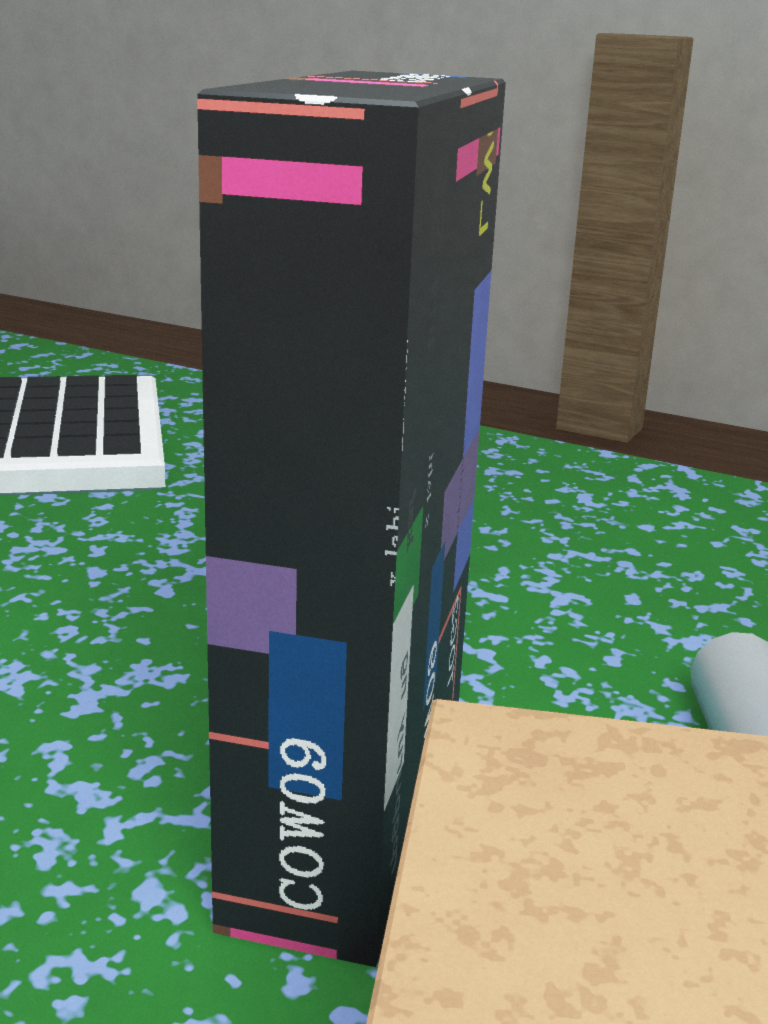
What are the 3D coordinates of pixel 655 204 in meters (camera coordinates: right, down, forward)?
(0.583, -0.660, 2.557)

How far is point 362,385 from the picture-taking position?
212 millimetres

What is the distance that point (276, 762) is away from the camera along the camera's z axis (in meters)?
0.247

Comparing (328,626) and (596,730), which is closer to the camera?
(596,730)

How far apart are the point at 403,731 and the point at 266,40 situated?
3212 mm

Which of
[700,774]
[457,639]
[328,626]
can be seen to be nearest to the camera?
[700,774]

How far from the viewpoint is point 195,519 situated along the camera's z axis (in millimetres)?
486

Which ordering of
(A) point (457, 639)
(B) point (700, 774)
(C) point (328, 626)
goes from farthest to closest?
(A) point (457, 639), (C) point (328, 626), (B) point (700, 774)

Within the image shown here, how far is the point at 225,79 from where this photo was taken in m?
3.270

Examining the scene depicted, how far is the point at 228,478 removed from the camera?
8.86 inches

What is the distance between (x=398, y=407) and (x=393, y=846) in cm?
10.6

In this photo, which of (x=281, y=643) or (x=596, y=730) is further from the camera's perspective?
(x=281, y=643)

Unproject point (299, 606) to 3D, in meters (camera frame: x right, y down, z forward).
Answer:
(-0.016, 0.018, 0.232)

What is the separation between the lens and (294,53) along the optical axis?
3149mm

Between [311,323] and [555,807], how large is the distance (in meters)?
0.092

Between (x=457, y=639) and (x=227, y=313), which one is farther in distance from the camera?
(x=457, y=639)

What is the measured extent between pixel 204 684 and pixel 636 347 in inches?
95.70

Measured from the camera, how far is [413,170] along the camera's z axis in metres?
0.196

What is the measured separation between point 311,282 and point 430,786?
0.288 feet

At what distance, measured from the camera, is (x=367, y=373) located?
0.211m

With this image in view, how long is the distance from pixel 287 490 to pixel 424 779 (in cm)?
6.2

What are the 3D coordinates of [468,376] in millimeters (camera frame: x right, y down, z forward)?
(20, -32, 282)

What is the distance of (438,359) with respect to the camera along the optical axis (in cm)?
23.9
